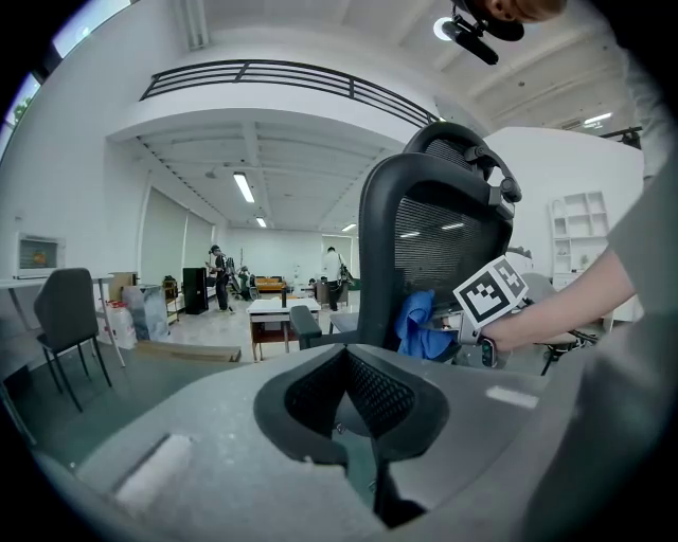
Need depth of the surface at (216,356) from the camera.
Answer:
132.2 centimetres
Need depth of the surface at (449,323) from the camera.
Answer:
22.9 centimetres
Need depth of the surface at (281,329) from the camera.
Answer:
156.7 centimetres
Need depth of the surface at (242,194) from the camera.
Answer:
341.5 centimetres
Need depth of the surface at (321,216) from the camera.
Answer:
485.6 centimetres
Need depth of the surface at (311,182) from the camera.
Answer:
313.8 centimetres
